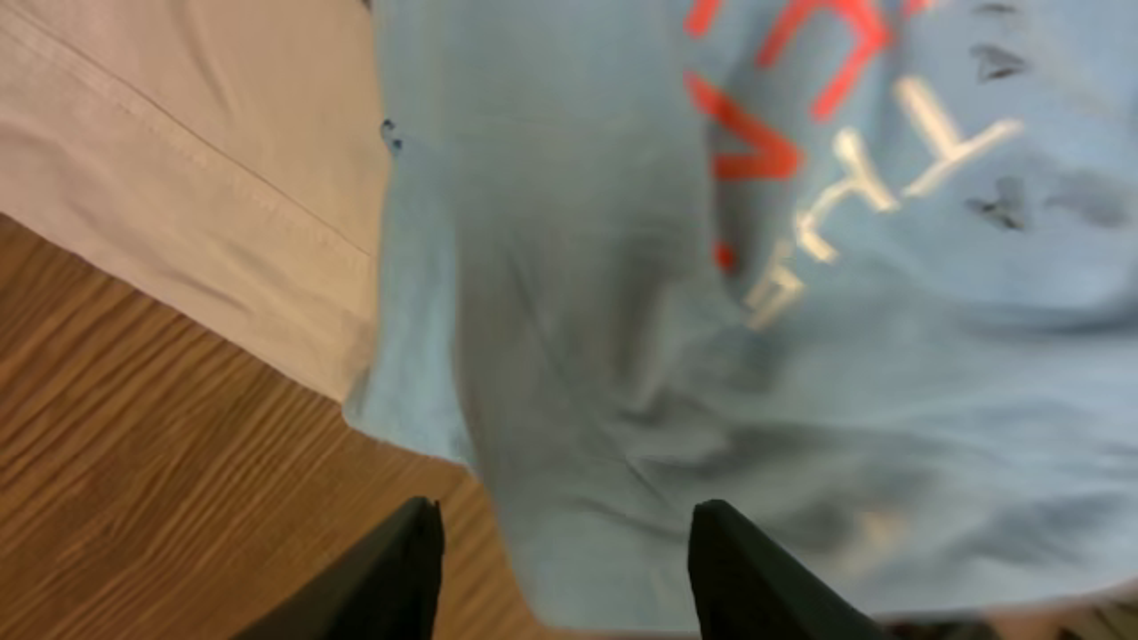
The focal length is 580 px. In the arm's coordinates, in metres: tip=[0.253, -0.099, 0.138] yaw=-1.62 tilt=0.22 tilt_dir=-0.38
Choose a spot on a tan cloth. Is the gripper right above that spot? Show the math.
Tan cloth: pixel (196, 157)
Where the gripper would land: (541, 336)
Offset right in the image ≈ -0.119 m
Offset up in the image ≈ 0.065 m
Image right, in the arm's axes = (cos(yaw), sin(yaw)) = (cos(-1.62), sin(-1.62)) = (-0.049, -0.999)
Image up, in the arm's axes = (-sin(yaw), cos(yaw)) = (0.999, -0.049)
Move = offset right × image right + offset up × image up = -0.119 × (-0.049, -0.999) + 0.065 × (0.999, -0.049) = (0.071, 0.116) m
Goal = tip + move = (0.253, -0.099) + (0.071, 0.116) = (0.324, 0.017) m
Distance to move = √(0.071² + 0.116²) = 0.136 m
Lined up (within 0.02 m)? 0.136 ≥ 0.02, so no
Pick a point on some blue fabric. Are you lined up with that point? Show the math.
Blue fabric: pixel (863, 379)
Where the gripper would land: (541, 336)
Offset right in the image ≈ 0.125 m
Offset up in the image ≈ -0.018 m
Image right, in the arm's axes = (cos(yaw), sin(yaw)) = (cos(-1.62), sin(-1.62)) = (-0.049, -0.999)
Image up, in the arm's axes = (-sin(yaw), cos(yaw)) = (0.999, -0.049)
Move = offset right × image right + offset up × image up = 0.125 × (-0.049, -0.999) + (-0.018) × (0.999, -0.049) = (-0.024, -0.124) m
Goal = tip + move = (0.253, -0.099) + (-0.024, -0.124) = (0.229, -0.223) m
Distance to move = √((-0.024)² + (-0.124)²) = 0.126 m
Lined up (within 0.02 m)? 0.126 ≥ 0.02, so no
